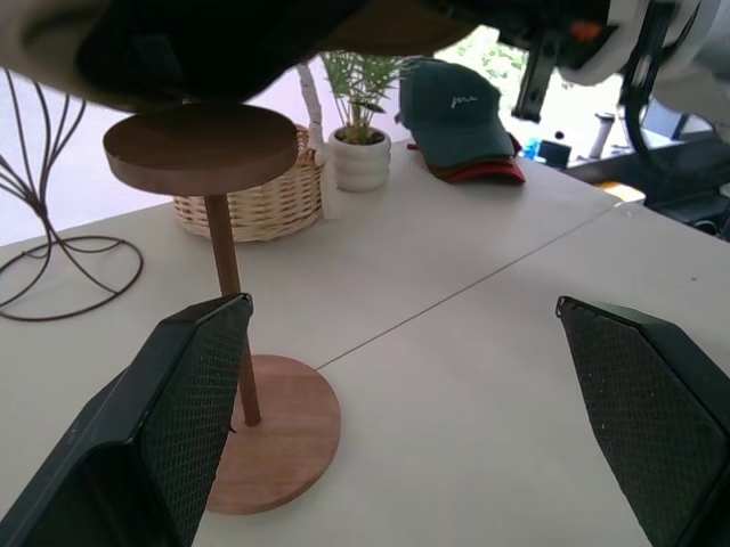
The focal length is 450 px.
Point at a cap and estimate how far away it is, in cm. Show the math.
Location: (449, 105)
Opposite edges: (400, 118), (499, 101)
Span in pixels = √((499 − 400)² + (118 − 101)²) = 100 px
Actual span ≈ 17.9 cm
Distance = focal length × actual span / span in pixels = 450 × 17.9 / 100 = 80.5 cm
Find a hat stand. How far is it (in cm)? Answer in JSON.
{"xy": [282, 427], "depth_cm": 36.3}
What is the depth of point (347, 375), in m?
0.419
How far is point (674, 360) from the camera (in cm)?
6.9
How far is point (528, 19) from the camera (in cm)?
19.4
